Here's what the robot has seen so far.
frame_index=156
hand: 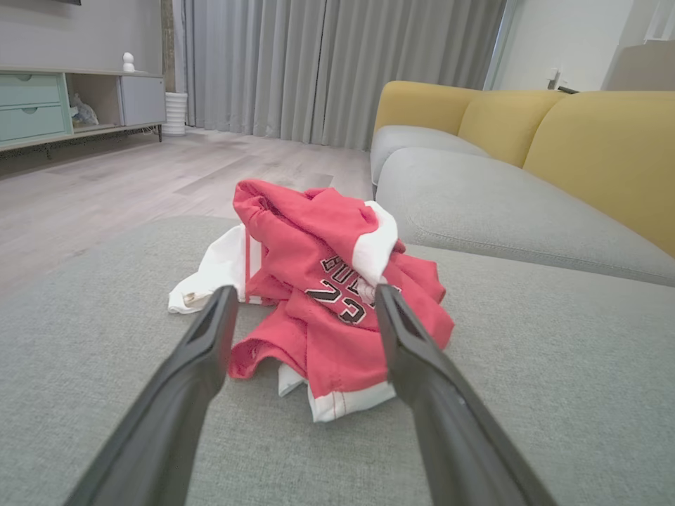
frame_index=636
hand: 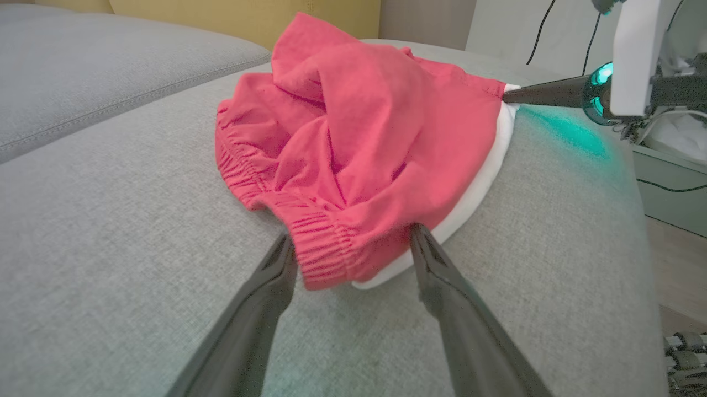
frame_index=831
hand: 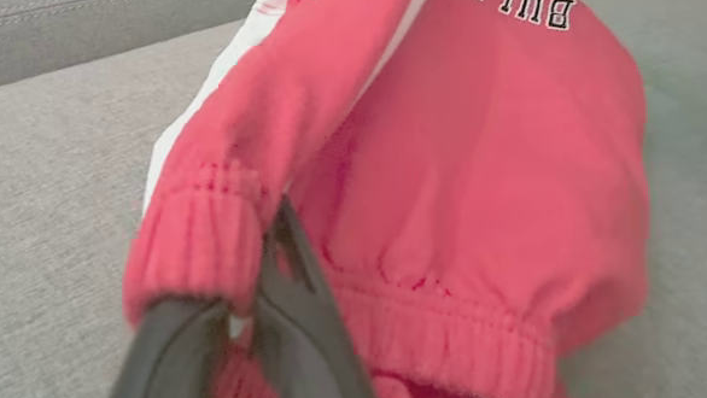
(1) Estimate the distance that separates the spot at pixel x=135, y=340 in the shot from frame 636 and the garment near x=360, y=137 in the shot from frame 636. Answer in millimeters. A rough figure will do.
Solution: 131 millimeters
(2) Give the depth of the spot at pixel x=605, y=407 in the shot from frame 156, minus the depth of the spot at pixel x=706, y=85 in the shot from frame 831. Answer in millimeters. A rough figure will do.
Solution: -123 millimeters
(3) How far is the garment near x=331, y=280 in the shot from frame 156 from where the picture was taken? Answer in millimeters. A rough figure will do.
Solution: 217 millimeters
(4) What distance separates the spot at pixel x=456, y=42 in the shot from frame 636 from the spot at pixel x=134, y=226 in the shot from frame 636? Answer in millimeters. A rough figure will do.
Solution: 976 millimeters
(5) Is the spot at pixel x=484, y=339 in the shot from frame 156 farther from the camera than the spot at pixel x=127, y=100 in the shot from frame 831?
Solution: Yes
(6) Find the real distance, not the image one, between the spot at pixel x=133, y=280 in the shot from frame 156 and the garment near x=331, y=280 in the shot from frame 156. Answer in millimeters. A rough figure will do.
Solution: 198 millimeters
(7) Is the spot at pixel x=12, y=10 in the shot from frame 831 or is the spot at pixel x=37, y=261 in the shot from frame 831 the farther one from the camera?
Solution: The spot at pixel x=12, y=10 in the shot from frame 831
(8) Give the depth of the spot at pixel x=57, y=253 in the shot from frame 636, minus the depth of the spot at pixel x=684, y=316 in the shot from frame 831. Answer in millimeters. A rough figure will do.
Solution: -95 millimeters
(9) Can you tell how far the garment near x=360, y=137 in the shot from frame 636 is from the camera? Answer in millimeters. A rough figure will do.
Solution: 142 millimeters
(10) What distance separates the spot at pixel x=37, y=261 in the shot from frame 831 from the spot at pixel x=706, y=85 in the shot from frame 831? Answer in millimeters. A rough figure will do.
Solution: 353 millimeters
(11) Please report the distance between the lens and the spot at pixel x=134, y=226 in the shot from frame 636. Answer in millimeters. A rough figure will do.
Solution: 138 millimeters
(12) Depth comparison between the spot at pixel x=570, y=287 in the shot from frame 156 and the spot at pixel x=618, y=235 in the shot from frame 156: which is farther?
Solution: The spot at pixel x=618, y=235 in the shot from frame 156
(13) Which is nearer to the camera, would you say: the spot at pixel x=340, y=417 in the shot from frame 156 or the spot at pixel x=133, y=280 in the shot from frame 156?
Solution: The spot at pixel x=340, y=417 in the shot from frame 156
